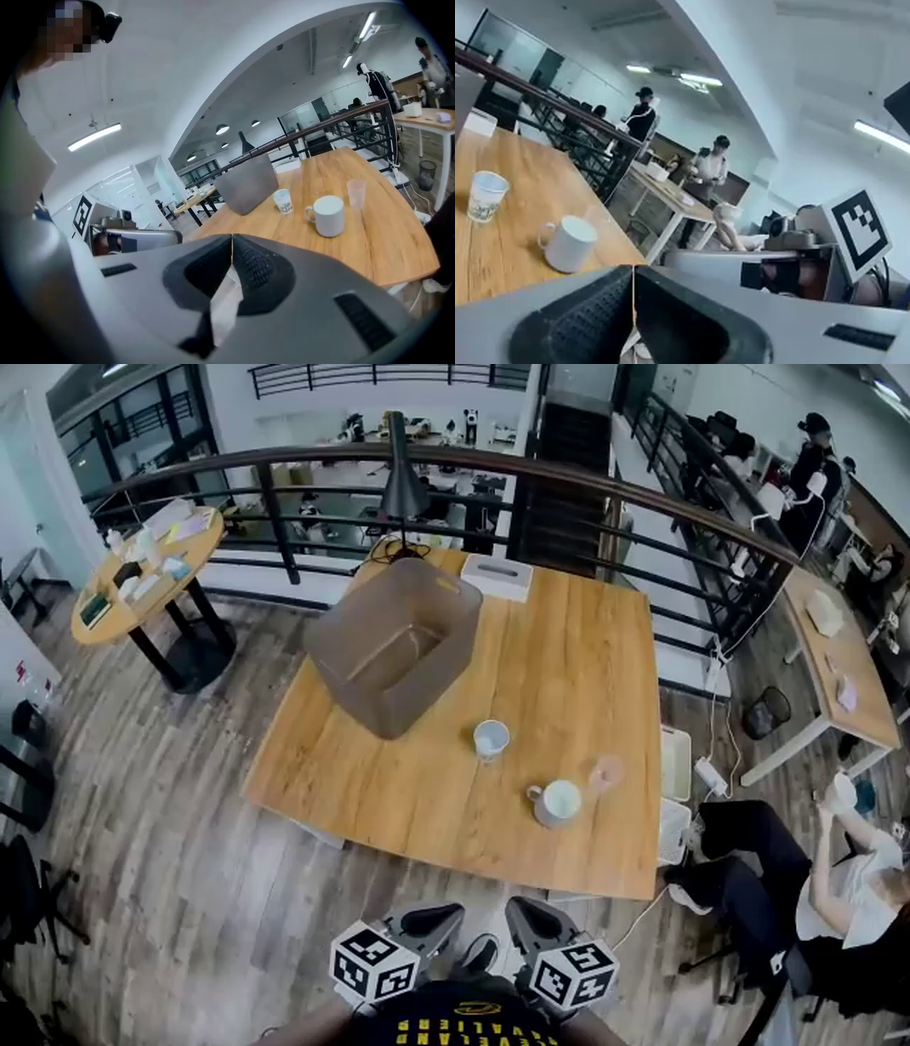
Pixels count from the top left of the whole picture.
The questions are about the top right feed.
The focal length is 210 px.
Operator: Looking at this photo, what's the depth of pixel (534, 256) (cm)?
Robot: 34.4 cm
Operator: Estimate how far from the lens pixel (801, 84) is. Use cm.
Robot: 349.8 cm
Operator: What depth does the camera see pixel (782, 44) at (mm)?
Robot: 2737 mm
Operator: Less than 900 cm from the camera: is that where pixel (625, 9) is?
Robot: yes
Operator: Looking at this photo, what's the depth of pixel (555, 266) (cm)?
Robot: 35.5 cm
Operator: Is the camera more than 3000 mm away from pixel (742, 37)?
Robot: no
